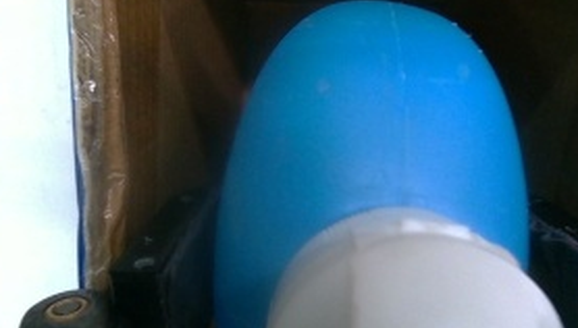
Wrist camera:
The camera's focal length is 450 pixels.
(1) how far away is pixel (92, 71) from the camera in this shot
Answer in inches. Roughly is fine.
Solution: 3 inches.
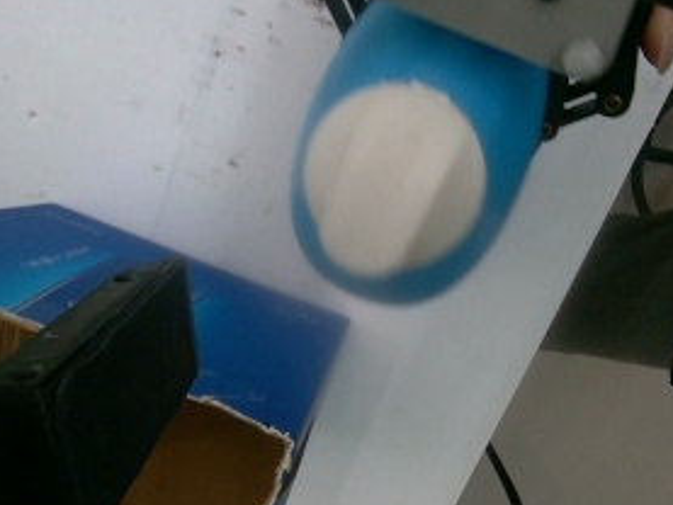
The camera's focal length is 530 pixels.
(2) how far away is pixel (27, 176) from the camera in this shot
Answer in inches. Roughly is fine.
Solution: 16 inches.
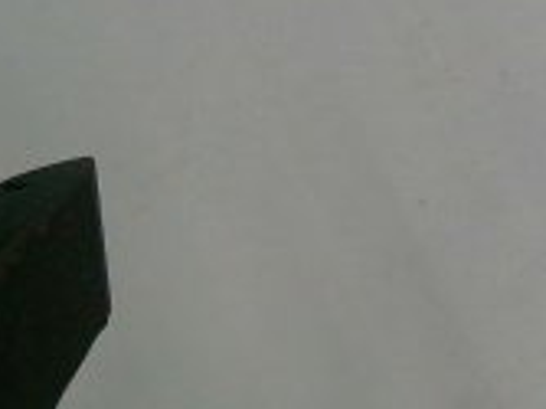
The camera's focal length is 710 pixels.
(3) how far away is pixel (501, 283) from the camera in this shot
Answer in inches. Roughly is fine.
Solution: 11 inches.
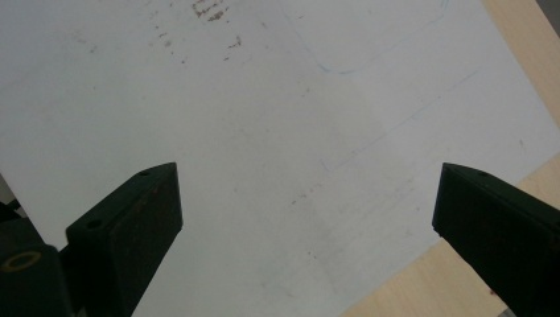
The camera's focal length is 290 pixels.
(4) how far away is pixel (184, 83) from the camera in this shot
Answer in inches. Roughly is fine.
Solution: 11 inches.
